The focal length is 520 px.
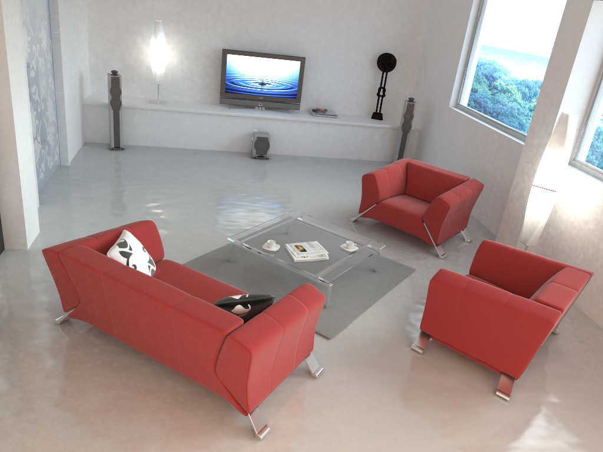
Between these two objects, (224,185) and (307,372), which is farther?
(224,185)

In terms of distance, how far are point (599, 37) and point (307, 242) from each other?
11.3 ft

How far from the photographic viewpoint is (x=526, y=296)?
175 inches

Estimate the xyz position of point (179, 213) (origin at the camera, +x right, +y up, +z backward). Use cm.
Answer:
(-144, 15, -614)

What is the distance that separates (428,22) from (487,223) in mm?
4011

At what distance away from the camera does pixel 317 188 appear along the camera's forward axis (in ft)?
24.7

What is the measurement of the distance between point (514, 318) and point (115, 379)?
9.11 ft

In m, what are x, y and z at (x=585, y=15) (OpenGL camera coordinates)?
(2.70, 2.00, -4.95)

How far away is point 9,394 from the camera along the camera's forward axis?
3.29m

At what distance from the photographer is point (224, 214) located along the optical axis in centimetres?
626

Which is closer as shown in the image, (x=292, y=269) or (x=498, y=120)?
(x=292, y=269)

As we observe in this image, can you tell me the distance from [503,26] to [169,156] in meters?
5.09

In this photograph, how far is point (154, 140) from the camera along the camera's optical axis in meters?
8.39

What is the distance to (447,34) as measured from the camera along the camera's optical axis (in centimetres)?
818

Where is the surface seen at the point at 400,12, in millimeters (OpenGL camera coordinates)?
(1657, 3596, -8773)

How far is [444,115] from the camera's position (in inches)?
321

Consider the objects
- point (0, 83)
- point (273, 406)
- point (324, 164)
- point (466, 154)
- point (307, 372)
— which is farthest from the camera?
point (324, 164)

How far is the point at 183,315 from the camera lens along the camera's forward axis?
305 centimetres

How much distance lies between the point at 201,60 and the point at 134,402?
6517 millimetres

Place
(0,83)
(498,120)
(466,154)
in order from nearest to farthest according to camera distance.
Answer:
(0,83) < (498,120) < (466,154)

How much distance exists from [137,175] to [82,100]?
70.7 inches

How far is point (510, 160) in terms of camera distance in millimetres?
6402
